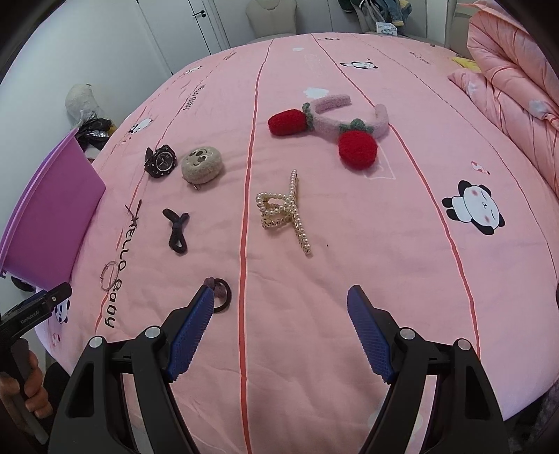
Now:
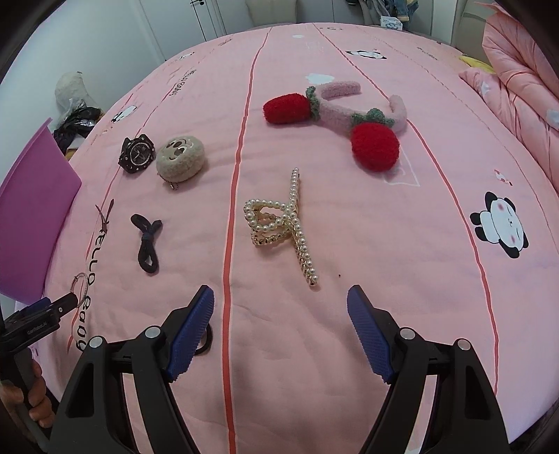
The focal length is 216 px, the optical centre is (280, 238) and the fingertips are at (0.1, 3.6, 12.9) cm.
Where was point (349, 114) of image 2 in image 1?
[336, 125]
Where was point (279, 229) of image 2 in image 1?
[282, 214]
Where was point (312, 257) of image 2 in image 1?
[307, 236]
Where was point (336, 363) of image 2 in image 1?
[326, 311]
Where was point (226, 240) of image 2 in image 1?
[242, 224]
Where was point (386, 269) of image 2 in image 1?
[364, 242]
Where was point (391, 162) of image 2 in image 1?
[369, 162]
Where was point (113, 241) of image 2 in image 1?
[143, 233]
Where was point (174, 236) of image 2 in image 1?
[200, 225]
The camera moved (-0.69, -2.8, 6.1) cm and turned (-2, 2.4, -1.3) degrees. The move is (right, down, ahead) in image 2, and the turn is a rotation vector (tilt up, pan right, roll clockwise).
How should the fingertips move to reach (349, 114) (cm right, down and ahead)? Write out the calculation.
Match in image 1: (336, 125)
Lens distortion: too large to triangulate
Depth by eye ≈ 21.8 cm
Right of the camera ≈ 8.2 cm
Down from the camera ≈ -14.8 cm
Offset = (right, down, depth) − fingertips = (8.2, -14.8, 21.8) − (0.1, 3.6, 12.9) = (8.1, -18.4, 8.9) cm
Between the fingers? no
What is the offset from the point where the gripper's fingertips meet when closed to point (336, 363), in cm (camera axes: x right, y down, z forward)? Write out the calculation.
Match in image 1: (326, 311)
Lens distortion: too large to triangulate
Depth by eye ≈ 13.6 cm
Right of the camera ≈ 4.1 cm
Down from the camera ≈ 9.2 cm
Offset = (right, down, depth) − fingertips = (4.1, 9.2, 13.6) − (0.1, 3.6, 12.9) = (4.0, 5.6, 0.7) cm
Between the fingers? no
